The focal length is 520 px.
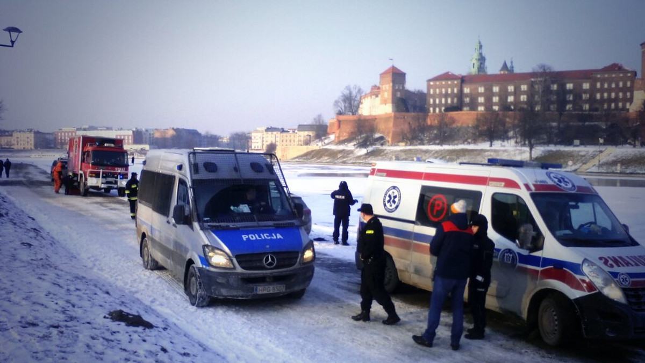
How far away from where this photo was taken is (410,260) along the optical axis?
30.2 feet

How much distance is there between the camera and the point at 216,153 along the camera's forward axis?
9.58 m

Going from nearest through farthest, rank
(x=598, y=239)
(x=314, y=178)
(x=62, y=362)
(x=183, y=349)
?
(x=62, y=362)
(x=183, y=349)
(x=598, y=239)
(x=314, y=178)

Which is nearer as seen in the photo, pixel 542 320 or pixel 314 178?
pixel 542 320

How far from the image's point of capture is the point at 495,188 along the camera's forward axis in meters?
7.98

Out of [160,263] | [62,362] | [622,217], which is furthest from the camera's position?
[622,217]

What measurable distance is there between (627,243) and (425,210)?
3101 mm

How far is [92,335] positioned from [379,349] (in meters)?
3.49

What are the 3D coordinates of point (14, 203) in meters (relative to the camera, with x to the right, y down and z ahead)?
(-13.87, 0.98, 23.38)

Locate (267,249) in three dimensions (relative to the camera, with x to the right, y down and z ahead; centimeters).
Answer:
(-85, 107, 808)

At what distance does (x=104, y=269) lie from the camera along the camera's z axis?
426 inches

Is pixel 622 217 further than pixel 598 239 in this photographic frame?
Yes

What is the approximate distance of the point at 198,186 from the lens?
8.95 metres

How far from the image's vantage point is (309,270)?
8578 mm

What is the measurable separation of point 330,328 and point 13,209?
51.6ft

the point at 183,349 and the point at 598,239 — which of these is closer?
the point at 183,349

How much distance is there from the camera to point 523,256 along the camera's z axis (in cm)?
733

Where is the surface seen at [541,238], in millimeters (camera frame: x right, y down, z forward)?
(3032, 785, 7180)

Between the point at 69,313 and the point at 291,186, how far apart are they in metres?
31.1

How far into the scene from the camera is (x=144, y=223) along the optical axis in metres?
11.2

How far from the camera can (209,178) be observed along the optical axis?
9.06 m

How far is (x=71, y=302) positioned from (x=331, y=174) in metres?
52.4

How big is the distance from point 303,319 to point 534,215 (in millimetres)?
3728
